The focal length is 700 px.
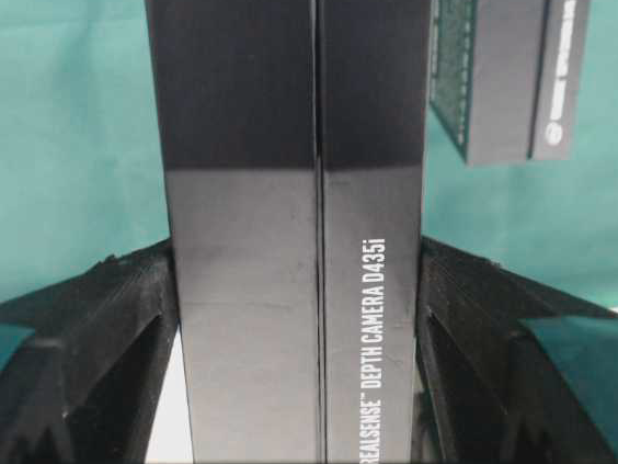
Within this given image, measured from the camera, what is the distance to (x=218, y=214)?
0.14m

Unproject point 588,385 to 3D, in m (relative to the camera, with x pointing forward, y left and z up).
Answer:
(0.090, -0.036, -0.019)

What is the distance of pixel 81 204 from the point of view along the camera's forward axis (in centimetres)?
45.8

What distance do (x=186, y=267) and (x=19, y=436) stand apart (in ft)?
0.21

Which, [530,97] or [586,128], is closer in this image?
[530,97]

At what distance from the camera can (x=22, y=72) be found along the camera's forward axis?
0.41 meters

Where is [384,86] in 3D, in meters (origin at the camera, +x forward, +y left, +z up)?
(0.136, -0.015, 0.028)

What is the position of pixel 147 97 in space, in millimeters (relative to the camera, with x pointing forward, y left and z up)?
(424, 99, 83)

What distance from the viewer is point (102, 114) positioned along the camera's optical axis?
0.43 metres

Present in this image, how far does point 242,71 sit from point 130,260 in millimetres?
44

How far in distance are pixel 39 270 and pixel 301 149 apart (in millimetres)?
391

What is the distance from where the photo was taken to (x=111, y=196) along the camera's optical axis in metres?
0.46

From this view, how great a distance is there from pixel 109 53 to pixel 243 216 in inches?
11.90

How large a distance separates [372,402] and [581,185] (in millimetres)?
373

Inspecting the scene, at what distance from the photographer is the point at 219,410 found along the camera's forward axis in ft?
0.52

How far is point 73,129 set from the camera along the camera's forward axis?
16.97 inches

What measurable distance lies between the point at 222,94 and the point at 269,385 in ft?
0.22

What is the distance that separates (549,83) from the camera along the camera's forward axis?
352mm

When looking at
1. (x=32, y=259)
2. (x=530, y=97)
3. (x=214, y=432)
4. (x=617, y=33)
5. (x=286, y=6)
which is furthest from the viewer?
(x=32, y=259)

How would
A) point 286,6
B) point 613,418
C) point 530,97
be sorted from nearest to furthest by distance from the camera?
1. point 613,418
2. point 286,6
3. point 530,97

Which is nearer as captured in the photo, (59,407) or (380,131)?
(59,407)

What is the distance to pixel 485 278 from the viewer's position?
0.13 m

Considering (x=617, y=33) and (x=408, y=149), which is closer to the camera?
(x=408, y=149)
